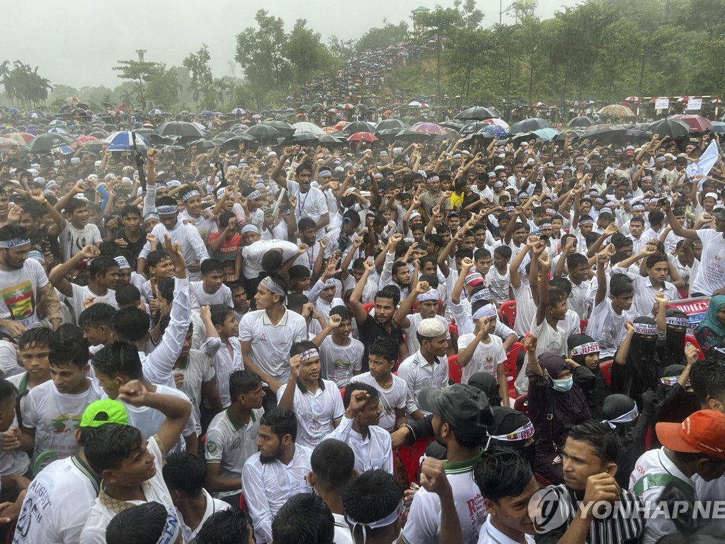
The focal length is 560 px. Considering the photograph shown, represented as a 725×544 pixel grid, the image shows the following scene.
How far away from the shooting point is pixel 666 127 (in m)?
15.7

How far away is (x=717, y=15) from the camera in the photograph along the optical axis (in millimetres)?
41790

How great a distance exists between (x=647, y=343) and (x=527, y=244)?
1.75 metres

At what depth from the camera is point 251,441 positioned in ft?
13.5

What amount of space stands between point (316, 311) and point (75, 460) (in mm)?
3430

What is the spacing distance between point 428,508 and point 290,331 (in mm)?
2502

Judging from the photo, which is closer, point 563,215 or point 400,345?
point 400,345

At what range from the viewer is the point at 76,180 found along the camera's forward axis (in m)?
11.7

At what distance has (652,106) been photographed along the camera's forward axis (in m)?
30.3

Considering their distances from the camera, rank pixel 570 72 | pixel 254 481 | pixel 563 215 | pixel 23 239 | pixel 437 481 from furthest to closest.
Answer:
pixel 570 72
pixel 563 215
pixel 23 239
pixel 254 481
pixel 437 481

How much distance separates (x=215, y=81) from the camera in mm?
64513

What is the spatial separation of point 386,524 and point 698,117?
72.5 feet

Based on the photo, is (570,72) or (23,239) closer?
(23,239)

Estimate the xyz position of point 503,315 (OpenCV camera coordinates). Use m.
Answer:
(1.68, 0.52, 6.68)

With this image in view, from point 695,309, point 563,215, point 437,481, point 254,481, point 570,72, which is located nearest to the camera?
point 437,481

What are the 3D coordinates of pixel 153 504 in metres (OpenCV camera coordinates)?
(-0.88, 0.97, 2.36)

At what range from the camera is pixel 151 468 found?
264 centimetres

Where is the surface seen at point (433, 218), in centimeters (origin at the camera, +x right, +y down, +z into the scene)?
(96, -73, 763)

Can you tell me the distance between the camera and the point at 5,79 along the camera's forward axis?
64109mm

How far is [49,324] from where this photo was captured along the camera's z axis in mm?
5195

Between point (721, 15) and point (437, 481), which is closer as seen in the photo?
point (437, 481)

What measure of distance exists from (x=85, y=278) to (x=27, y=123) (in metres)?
33.4

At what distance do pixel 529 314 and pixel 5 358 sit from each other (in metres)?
4.95
